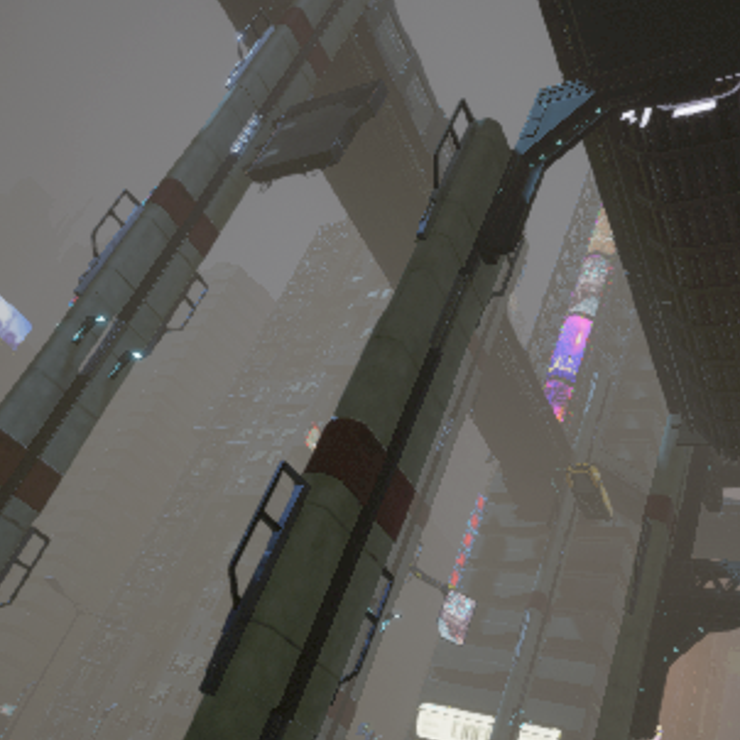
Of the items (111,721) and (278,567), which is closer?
(278,567)

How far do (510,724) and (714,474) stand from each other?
19.0 m

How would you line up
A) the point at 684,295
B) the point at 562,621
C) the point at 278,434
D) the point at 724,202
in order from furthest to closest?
1. the point at 278,434
2. the point at 562,621
3. the point at 684,295
4. the point at 724,202

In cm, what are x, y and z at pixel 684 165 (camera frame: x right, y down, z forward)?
(672, -419, 1713)

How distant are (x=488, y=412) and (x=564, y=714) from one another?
19883 millimetres

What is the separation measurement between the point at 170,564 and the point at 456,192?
68.0 meters

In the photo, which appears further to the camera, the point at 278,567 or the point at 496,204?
the point at 496,204

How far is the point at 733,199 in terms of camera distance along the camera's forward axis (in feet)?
56.2

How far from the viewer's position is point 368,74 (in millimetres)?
35147

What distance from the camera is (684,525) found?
88.4 feet

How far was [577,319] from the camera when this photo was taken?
70.8m

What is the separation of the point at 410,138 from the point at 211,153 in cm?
1436

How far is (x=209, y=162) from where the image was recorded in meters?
24.9

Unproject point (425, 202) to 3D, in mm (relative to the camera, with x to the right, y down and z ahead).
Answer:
(2736, -7606, 38780)

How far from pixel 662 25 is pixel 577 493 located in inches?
1132

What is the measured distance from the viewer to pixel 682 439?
83.3ft

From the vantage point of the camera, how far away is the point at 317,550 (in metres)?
11.6

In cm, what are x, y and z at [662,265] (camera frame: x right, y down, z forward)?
(741, -247, 1995)

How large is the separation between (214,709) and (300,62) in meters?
23.5

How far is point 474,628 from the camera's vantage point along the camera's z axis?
54262 millimetres

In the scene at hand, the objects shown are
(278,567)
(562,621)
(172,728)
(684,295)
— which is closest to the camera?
(278,567)

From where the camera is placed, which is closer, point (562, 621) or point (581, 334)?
point (562, 621)

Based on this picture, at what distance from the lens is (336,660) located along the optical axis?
38.6 ft
